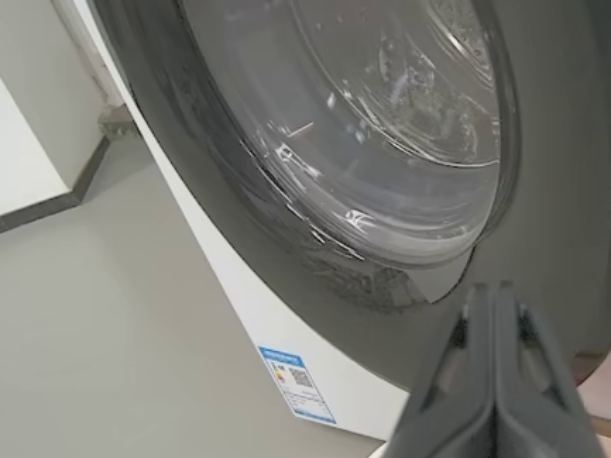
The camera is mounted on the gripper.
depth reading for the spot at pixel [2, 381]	119.5 centimetres
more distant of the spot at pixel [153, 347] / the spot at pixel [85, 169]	The spot at pixel [85, 169]
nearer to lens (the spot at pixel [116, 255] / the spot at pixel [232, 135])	The spot at pixel [232, 135]
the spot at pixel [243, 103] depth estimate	56.4 centimetres
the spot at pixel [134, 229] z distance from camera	155.1 centimetres
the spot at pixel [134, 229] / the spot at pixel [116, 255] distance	10.1 centimetres
